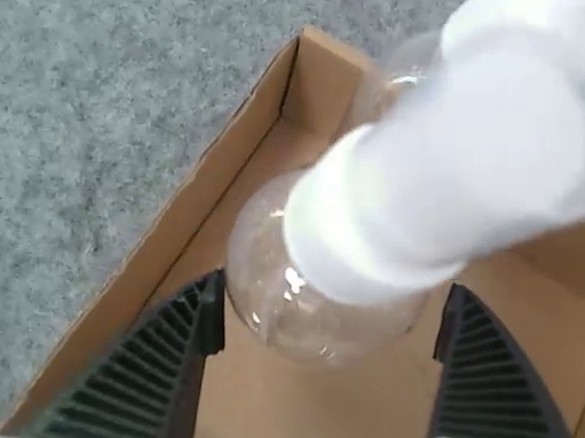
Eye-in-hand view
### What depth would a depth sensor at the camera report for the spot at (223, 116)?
approximately 21.9 centimeters

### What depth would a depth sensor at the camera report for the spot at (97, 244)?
approximately 19.6 centimeters

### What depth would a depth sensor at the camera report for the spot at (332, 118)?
approximately 21.2 centimeters

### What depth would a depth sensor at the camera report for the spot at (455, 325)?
approximately 11.2 centimeters

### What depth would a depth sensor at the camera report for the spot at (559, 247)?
approximately 19.3 centimeters

